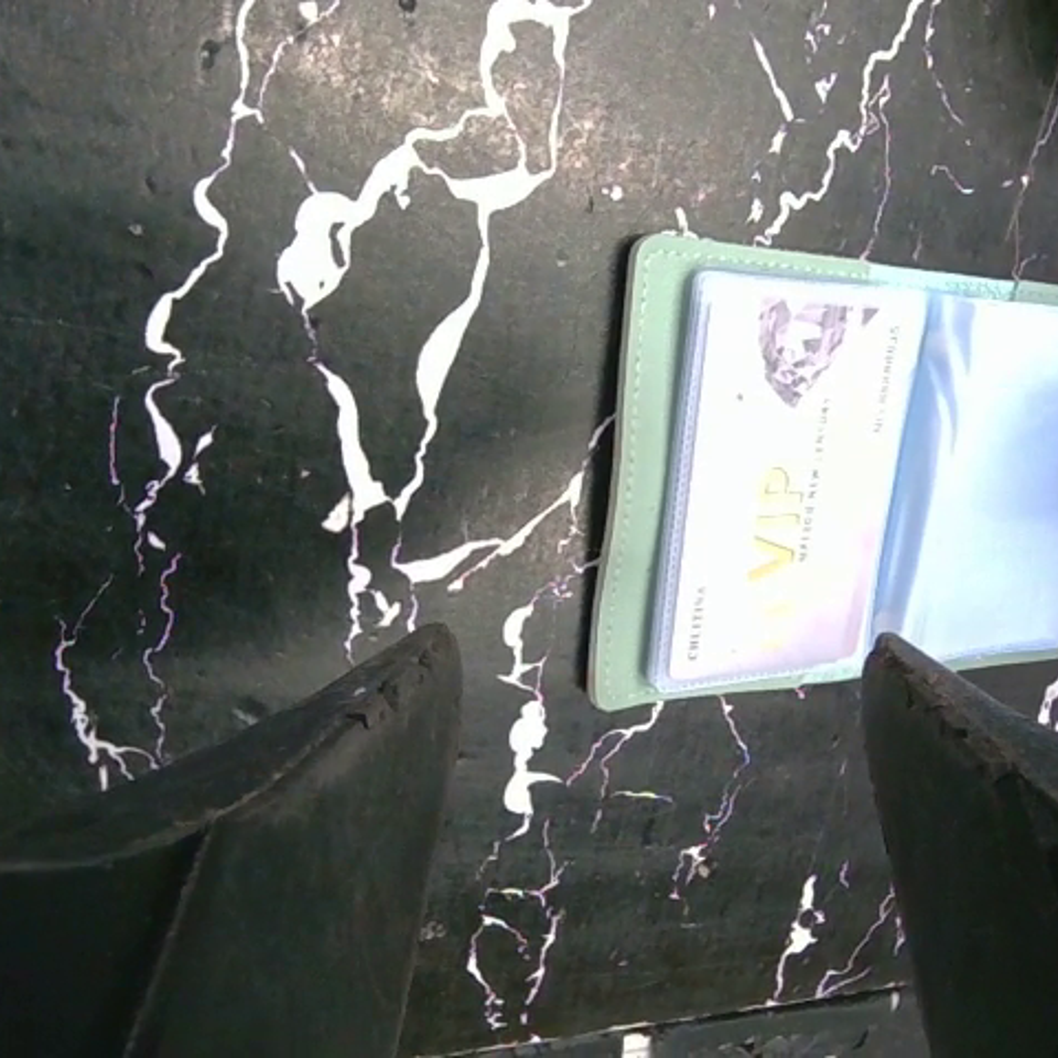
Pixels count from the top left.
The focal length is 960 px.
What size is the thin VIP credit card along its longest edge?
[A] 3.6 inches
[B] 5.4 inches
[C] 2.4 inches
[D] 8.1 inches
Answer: [A]
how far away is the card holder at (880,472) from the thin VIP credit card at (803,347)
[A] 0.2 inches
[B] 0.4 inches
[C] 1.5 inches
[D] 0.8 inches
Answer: [C]
